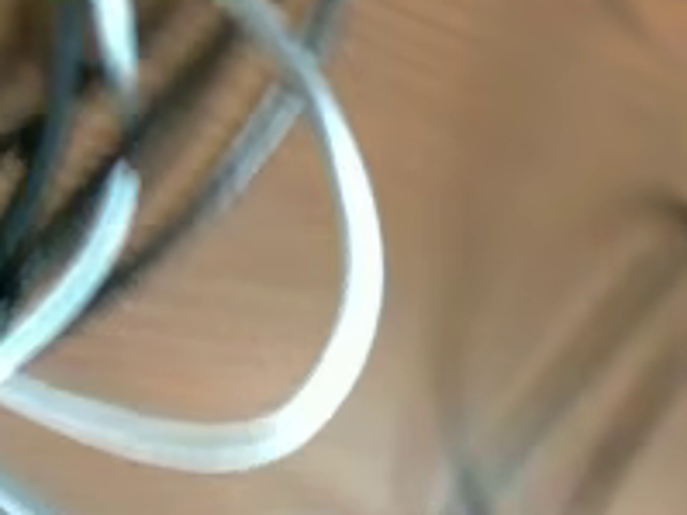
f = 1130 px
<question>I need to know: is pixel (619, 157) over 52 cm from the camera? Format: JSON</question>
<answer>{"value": false}</answer>
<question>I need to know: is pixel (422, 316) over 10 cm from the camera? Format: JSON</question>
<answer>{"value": true}</answer>
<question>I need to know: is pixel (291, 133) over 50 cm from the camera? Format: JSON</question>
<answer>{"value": false}</answer>
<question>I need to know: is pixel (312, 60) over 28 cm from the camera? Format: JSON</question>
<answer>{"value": false}</answer>
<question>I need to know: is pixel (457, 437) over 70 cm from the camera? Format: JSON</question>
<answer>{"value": false}</answer>
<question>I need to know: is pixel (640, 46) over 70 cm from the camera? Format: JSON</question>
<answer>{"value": false}</answer>
